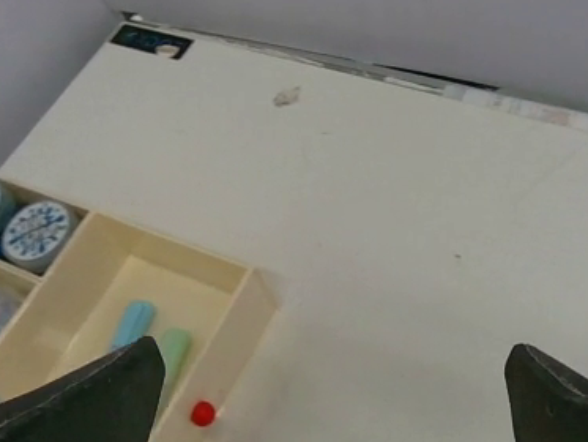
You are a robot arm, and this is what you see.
direct distance the surface at x=248, y=57–the surface at x=312, y=256 = 0.279 m
camera depth of the surface at x=361, y=188 = 0.586 m
d(the surface at x=107, y=174, the surface at x=265, y=49) = 0.228 m
further back: the surface at x=107, y=174 or the surface at x=7, y=280 = The surface at x=107, y=174
the surface at x=312, y=256 z distance from camera = 0.557 m
